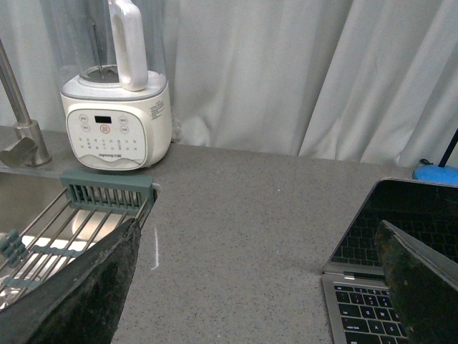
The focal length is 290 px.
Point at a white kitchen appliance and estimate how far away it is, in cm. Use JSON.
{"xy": [117, 104], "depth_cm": 52.6}
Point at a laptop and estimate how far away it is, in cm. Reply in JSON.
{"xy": [420, 208], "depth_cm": 30.5}
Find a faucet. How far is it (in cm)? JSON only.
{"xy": [29, 150], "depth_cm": 58.4}
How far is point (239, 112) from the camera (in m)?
0.689
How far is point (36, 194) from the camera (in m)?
0.614
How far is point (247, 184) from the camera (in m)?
0.619
